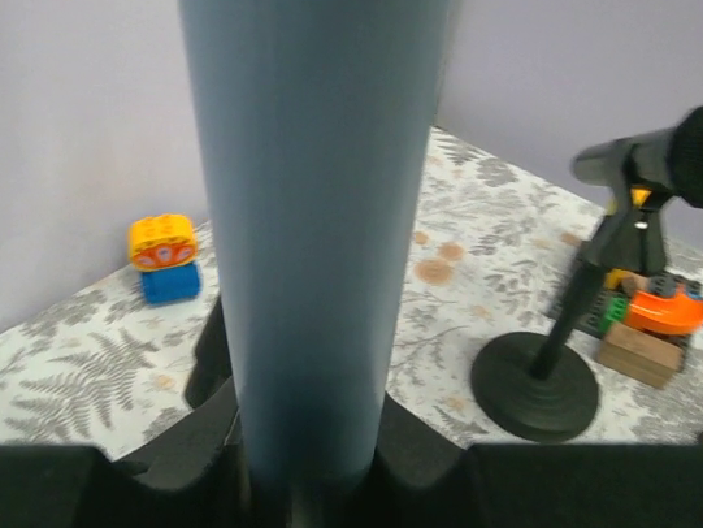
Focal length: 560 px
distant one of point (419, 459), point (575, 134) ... point (575, 134)
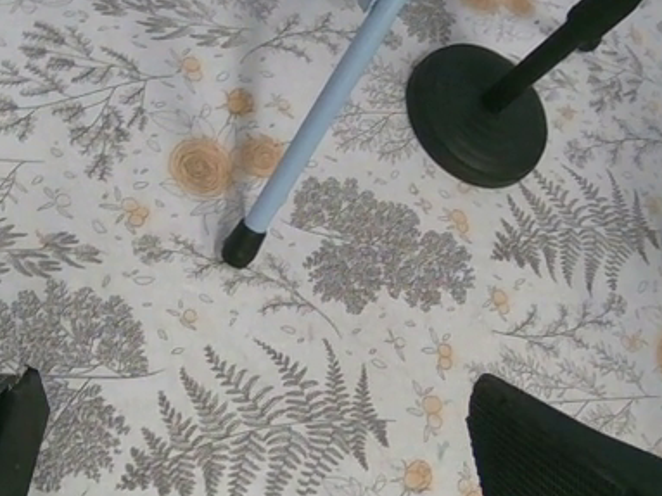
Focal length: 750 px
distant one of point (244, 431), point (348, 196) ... point (348, 196)
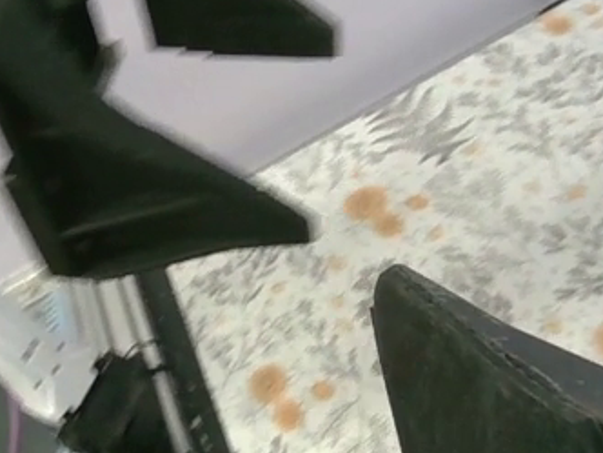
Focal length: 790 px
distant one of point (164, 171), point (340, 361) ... point (340, 361)
